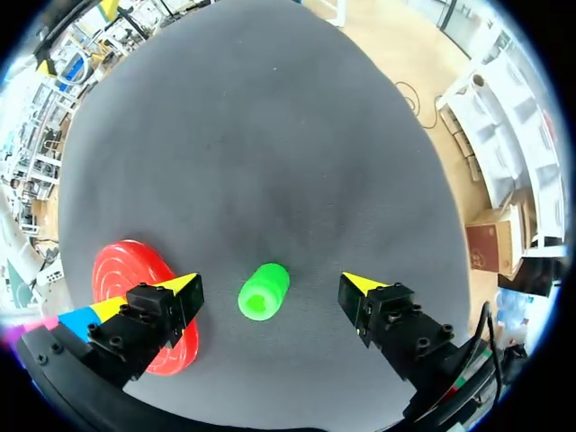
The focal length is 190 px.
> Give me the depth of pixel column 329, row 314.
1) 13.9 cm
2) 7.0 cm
1
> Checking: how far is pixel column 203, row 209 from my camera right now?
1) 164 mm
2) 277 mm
1
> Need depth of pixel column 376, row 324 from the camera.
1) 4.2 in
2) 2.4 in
2
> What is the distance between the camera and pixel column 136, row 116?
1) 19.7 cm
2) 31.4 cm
1
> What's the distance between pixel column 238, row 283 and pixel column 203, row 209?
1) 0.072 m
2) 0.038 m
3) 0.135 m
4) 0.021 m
1
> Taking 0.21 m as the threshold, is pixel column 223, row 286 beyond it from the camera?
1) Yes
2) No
2
